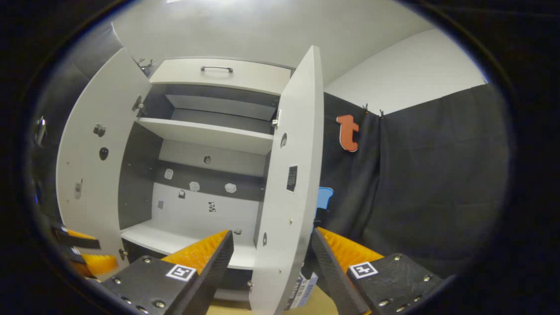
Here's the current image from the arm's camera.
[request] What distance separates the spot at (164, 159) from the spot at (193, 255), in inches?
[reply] It's about 26.8 in.
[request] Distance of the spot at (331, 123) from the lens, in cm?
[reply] The spot at (331, 123) sits about 96.5 cm away.
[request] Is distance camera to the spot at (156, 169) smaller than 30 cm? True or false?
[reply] false
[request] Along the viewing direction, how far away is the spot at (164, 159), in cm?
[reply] 58.5 cm or so.
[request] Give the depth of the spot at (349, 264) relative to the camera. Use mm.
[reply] Roughly 77 mm from the viewpoint.
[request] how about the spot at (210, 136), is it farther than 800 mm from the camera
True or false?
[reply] false
